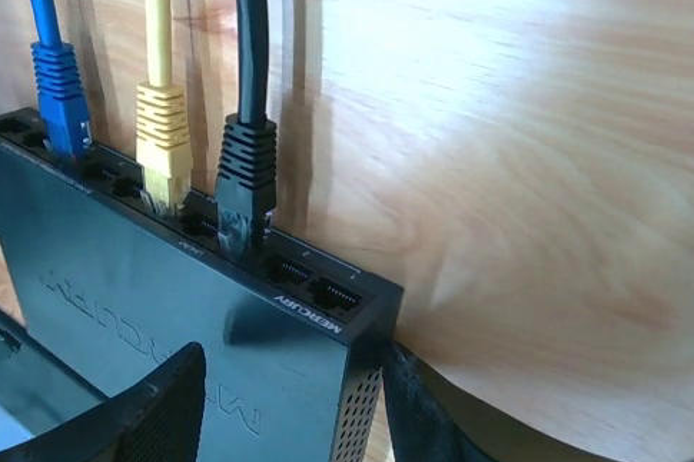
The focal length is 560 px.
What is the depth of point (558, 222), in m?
0.10
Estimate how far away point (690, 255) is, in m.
0.09
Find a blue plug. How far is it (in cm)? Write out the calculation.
Location: (63, 99)
Edge pixels: (55, 46), (69, 155)
Size in pixels = √((69 − 55)² + (155 − 46)²) = 110 px
True size ≈ 3.1 cm
Distance from the camera = focal length × true size / size in pixels = 560 × 3.1 / 110 = 15.8 cm
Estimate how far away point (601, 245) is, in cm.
10.1
